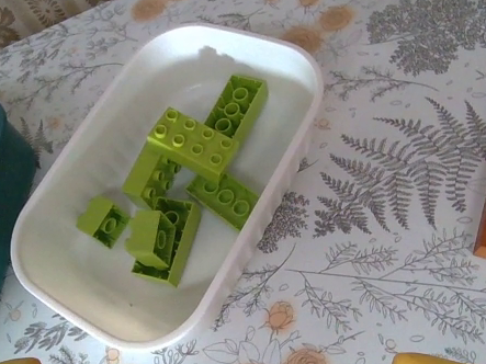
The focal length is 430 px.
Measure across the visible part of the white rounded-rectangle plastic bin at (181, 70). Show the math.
Physical size ≈ 24.4 cm
Edge pixels: (79, 326), (261, 36)
Apparent size = √((261 - 79)² + (326 - 36)²) = 342 px
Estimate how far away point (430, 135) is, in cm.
32.6
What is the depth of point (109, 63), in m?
0.450
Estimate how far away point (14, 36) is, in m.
0.519
